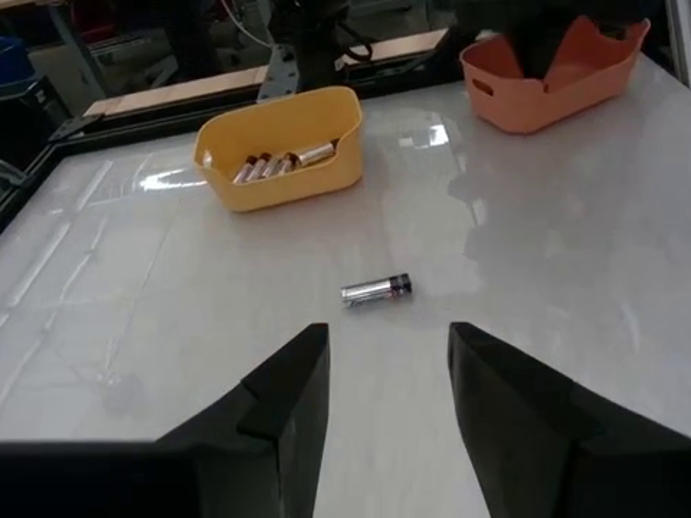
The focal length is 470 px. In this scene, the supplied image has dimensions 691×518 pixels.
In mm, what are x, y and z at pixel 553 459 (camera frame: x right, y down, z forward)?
(28, 27, 62)

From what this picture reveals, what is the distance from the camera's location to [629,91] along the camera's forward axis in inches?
17.74

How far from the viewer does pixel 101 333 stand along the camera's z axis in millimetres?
362

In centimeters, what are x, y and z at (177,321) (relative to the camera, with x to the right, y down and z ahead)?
(-12.9, 4.8, 35.6)

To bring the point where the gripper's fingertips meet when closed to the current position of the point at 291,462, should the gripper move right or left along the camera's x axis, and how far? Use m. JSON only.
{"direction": "left", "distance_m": 0.017}

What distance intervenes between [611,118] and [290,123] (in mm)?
302

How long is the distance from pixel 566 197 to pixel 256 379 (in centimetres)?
35.3

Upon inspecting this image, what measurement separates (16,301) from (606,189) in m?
0.51

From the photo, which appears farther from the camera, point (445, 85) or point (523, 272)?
point (445, 85)

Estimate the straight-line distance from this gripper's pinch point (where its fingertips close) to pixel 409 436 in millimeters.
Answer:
168

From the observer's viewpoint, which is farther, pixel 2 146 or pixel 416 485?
pixel 2 146

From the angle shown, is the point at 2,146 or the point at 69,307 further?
the point at 2,146

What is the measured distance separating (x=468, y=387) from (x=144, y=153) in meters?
0.58

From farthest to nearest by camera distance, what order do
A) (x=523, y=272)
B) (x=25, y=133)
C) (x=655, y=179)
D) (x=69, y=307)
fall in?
(x=25, y=133) > (x=69, y=307) > (x=655, y=179) > (x=523, y=272)

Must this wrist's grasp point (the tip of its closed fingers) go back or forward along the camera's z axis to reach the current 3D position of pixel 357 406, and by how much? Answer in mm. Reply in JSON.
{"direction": "forward", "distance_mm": 166}

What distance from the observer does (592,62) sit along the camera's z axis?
47.8cm

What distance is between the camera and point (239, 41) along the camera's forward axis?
117.52 inches

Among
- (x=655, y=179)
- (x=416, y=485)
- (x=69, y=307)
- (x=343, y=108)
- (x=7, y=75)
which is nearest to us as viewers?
(x=416, y=485)

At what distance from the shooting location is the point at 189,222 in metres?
0.45

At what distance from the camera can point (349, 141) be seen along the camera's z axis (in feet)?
1.32

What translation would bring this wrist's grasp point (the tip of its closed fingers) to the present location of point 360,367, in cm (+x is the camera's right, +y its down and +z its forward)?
(0.0, 4.8, 18.4)

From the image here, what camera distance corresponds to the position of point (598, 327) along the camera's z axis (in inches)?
11.00

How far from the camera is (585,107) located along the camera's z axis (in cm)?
42.7

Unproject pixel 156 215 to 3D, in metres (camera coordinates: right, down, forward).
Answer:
(-0.191, -0.044, 0.469)

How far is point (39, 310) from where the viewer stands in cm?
39.8

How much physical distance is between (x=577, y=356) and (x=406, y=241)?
15.0 centimetres

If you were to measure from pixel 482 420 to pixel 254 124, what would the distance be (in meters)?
0.43
